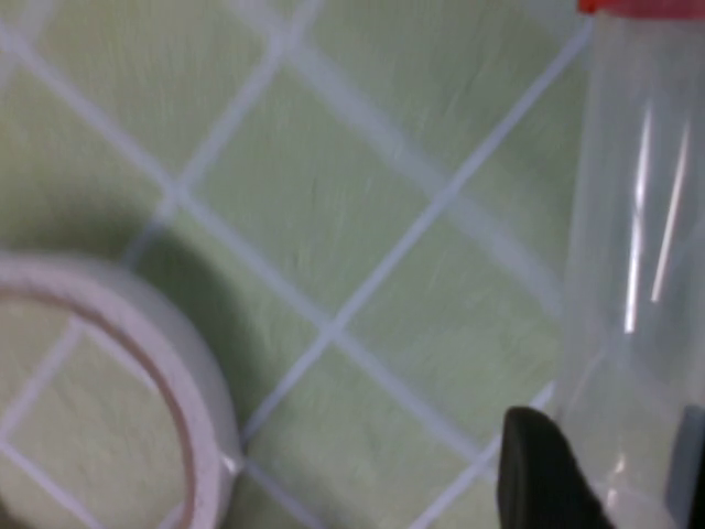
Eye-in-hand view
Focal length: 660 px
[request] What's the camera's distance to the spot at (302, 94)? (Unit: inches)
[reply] 6.8 in.
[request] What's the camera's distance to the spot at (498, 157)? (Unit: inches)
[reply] 6.8 in.
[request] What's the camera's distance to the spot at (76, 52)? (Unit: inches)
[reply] 7.0 in.
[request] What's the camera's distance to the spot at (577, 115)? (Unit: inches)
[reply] 6.7 in.
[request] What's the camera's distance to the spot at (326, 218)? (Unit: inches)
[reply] 7.0 in.
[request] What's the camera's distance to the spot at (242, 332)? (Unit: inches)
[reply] 7.3 in.
